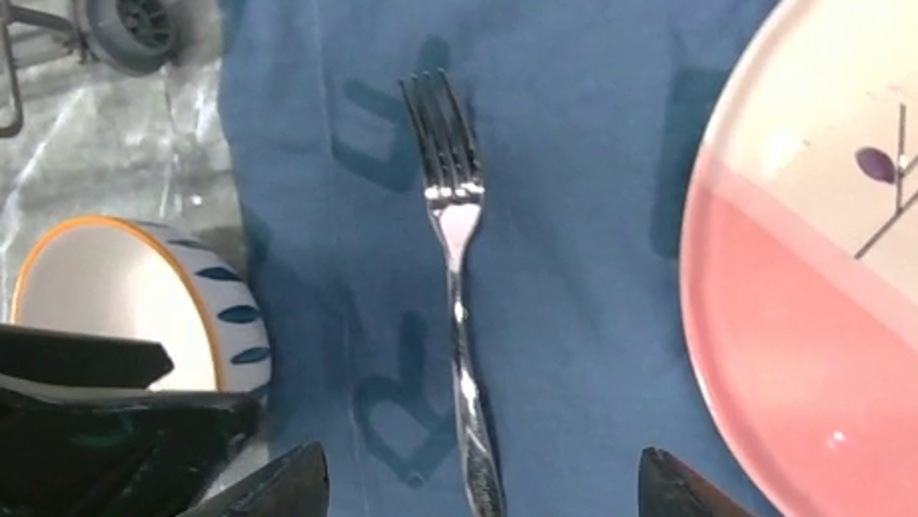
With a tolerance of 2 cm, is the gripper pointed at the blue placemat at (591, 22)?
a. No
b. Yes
a
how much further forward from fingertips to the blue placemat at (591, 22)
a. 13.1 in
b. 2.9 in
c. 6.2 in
c
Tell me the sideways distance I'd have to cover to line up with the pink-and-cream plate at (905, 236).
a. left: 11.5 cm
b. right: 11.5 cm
b
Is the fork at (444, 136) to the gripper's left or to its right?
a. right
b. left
b
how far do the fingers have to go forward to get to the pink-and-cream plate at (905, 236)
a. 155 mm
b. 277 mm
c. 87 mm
c
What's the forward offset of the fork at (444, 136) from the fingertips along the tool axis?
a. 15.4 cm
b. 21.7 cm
a
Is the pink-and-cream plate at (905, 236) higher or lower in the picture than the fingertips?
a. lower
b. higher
b
